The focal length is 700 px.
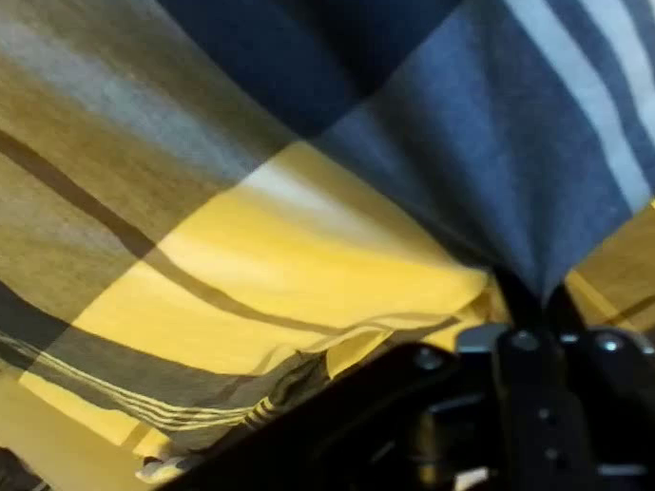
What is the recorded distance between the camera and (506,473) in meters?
0.086

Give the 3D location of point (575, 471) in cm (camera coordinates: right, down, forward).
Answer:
(3.1, 2.8, 8.5)

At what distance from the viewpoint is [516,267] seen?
5.88 inches

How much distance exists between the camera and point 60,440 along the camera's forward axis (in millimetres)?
659

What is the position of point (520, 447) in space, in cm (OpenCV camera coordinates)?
(2.5, 2.7, 9.0)

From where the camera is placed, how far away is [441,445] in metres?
0.121

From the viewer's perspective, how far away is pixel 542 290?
150 mm

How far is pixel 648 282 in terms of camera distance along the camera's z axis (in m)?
0.510

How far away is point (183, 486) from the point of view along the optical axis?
0.093m

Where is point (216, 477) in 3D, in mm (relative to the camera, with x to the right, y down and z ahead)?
(-14, 31, 94)

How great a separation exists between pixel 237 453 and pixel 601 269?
464 millimetres

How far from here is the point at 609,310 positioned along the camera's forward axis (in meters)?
0.538

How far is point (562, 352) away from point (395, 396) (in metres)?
0.035

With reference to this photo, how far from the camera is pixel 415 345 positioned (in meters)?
0.123
